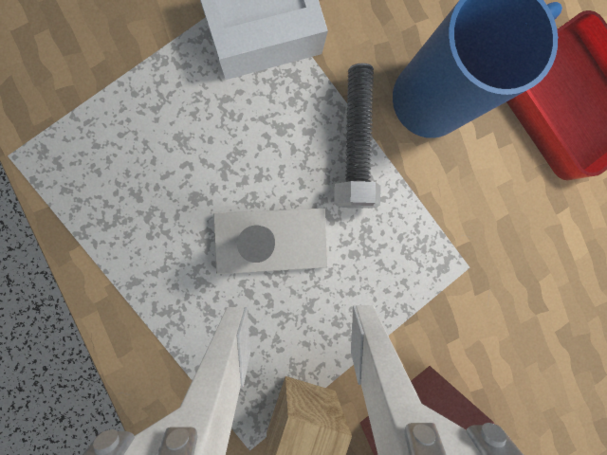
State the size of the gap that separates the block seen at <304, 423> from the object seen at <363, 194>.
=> ~14.0 centimetres
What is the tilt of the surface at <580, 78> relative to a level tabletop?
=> ~0°
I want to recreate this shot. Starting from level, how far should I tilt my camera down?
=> ~85°
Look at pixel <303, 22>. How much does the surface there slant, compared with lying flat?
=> ~0°
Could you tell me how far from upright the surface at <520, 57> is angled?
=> ~0°
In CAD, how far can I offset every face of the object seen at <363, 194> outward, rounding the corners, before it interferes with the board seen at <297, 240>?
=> ~0.9 centimetres
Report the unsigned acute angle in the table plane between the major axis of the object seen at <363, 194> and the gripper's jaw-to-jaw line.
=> ~88°
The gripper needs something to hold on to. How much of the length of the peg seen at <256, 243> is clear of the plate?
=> ~4.7 centimetres
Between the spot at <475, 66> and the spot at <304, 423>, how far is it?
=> ~28.3 centimetres
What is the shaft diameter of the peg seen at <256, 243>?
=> ~2.3 centimetres
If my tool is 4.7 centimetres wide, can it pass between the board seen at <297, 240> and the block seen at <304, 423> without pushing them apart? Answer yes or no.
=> yes
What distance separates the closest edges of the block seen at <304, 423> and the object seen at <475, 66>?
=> ~22.0 centimetres
